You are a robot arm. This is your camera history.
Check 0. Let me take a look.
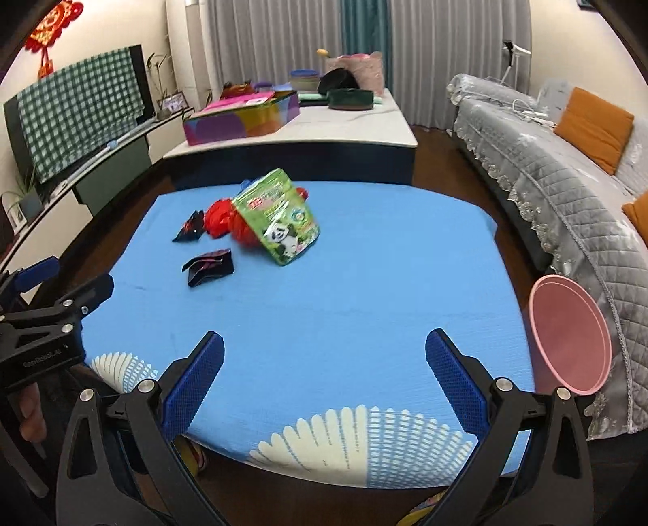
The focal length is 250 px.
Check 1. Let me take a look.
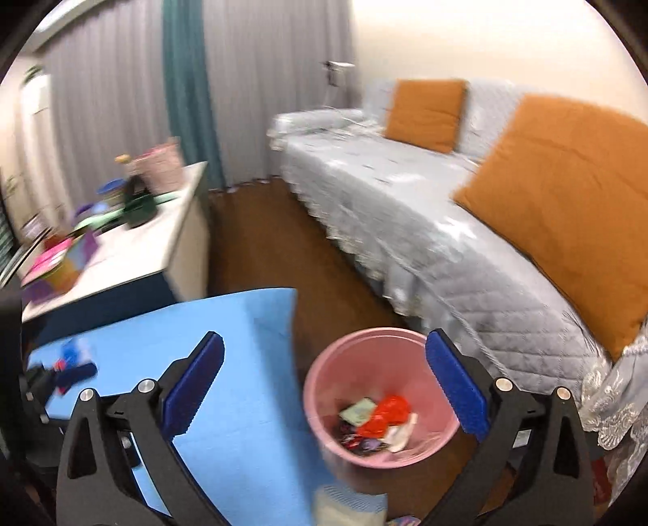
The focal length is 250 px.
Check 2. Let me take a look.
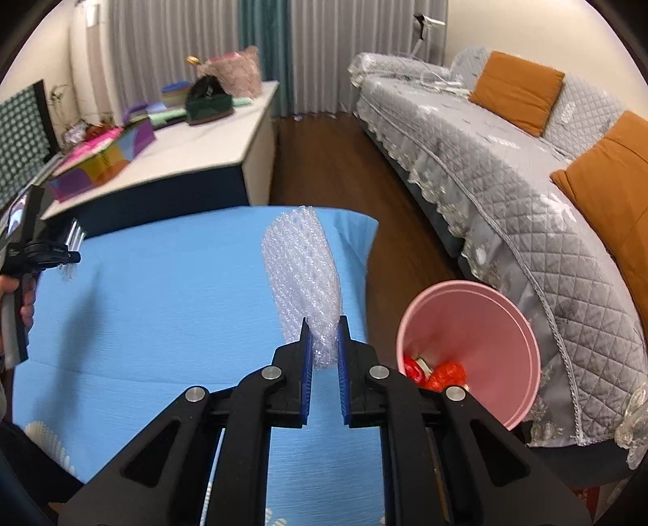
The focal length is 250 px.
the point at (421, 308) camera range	13.7 inches
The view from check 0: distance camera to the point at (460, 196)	40.9 inches
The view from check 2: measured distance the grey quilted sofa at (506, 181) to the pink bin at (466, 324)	12.3 inches
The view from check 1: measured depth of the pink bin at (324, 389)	15.6 inches
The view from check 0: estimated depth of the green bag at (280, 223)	13.5 inches
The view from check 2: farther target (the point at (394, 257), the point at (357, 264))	the point at (394, 257)
